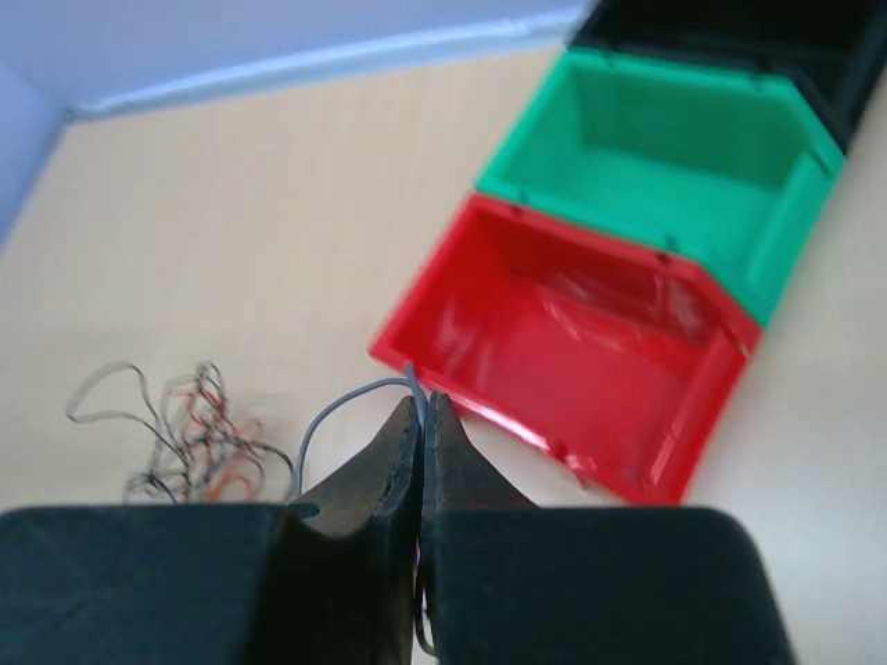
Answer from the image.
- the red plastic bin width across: 12 cm
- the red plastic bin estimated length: 18 cm
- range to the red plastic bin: 36 cm
